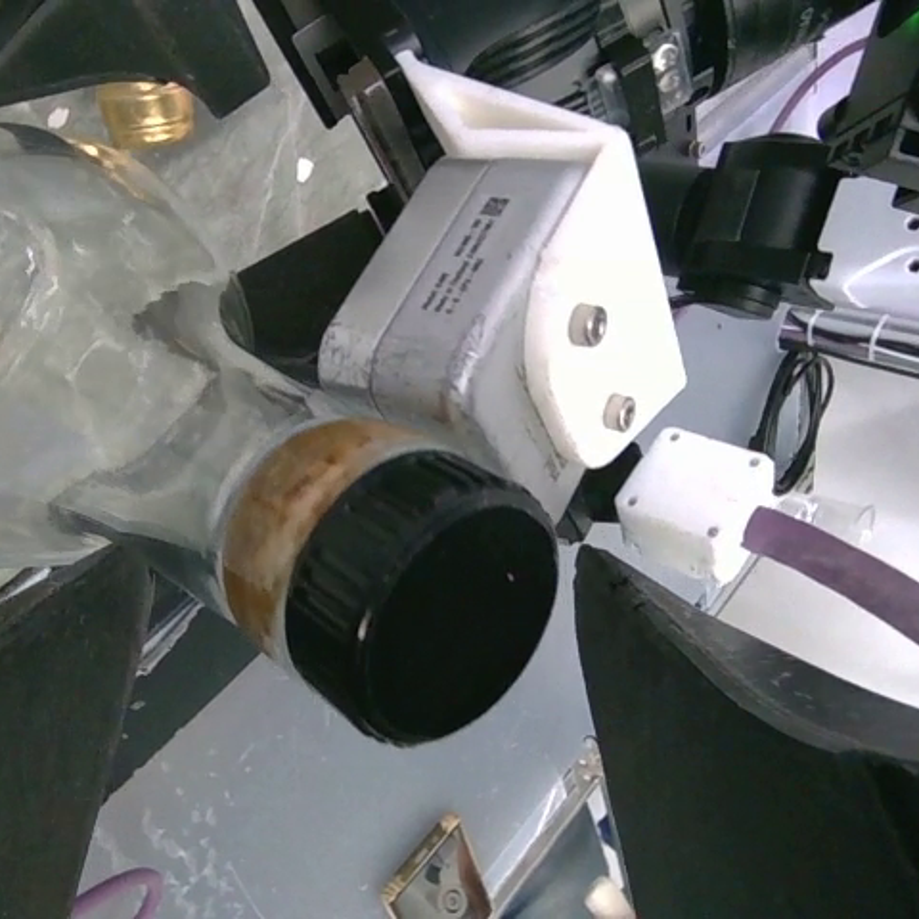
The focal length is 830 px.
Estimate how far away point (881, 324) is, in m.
0.722
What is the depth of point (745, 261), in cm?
40.5
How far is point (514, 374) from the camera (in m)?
0.103
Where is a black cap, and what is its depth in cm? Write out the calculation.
Pixel: (427, 565)
Edge pixels: (343, 712), (499, 478)
Span in the image = √((499 − 343)² + (712 − 478)²) = 281 px
Physical span ≈ 3.3 cm
Distance = focal length × physical span / span in the image = 830 × 3.3 / 281 = 9.7 cm
